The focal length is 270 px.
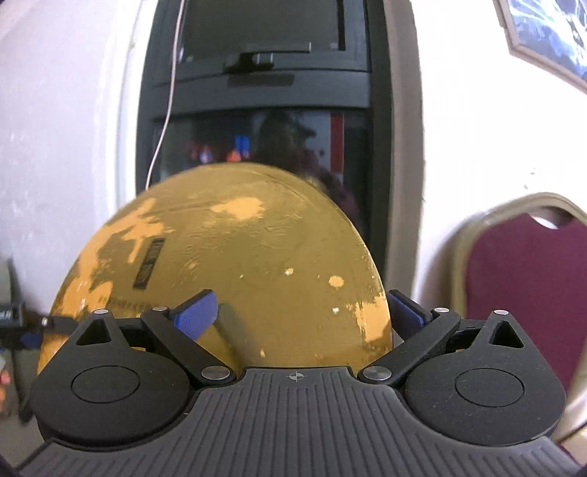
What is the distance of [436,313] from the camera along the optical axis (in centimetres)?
8.6

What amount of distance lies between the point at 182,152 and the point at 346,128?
10.69 inches

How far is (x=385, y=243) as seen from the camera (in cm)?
39.9

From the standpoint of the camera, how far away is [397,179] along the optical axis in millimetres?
357

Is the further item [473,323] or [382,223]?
[382,223]

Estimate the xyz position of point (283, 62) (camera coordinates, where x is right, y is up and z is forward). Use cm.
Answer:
(-2.6, 26.6, 37.0)

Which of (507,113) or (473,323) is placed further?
(507,113)

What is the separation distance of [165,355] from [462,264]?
332 millimetres

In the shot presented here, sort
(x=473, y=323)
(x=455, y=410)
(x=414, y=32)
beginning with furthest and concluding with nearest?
(x=414, y=32) → (x=473, y=323) → (x=455, y=410)

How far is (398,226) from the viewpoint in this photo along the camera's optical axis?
36.4cm

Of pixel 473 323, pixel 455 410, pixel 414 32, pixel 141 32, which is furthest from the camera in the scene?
pixel 141 32

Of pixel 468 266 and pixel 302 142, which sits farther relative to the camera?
pixel 302 142

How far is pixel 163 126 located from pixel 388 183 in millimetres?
382

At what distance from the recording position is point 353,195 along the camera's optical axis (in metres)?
0.41

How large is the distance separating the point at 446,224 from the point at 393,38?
0.876 feet

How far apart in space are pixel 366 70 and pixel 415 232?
25.3 cm

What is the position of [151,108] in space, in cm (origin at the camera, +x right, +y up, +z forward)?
(-26.3, 22.0, 39.9)

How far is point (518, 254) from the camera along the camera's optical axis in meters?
0.25

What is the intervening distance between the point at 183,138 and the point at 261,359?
0.41 meters

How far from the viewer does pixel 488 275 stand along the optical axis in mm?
262

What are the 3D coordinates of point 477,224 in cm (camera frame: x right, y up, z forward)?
(21.8, 1.0, 28.6)

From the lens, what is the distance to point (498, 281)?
0.833 ft

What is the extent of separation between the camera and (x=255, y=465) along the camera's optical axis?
3.2 centimetres
